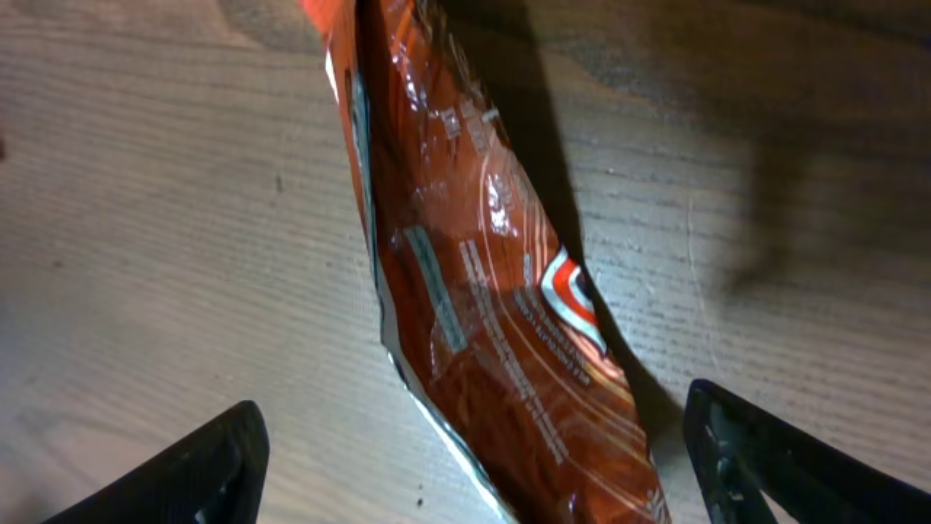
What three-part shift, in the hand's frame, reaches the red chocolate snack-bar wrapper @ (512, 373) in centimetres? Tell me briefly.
About 1.2 cm right, 0.0 cm up and 1.9 cm forward.
